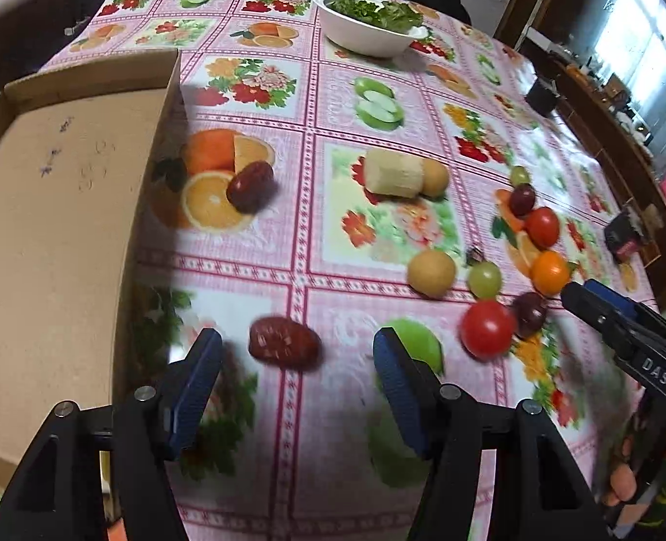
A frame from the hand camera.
[request] In this image, which is closer: the spot at pixel [454, 116] or the spot at pixel [389, 429]?
[reply] the spot at pixel [389, 429]
[request] Please estimate how far the spot at pixel [194, 314] lies from the spot at pixel [389, 429]. Round it. Write numbers in words.
[reply] four inches
[request] Which is nearer in depth, the spot at pixel [443, 105] or the spot at pixel [194, 314]?
[reply] the spot at pixel [194, 314]
[request] dist the spot at pixel [443, 105] to the spot at pixel [385, 296]? Round it. Write numbers in words.
[reply] ten inches
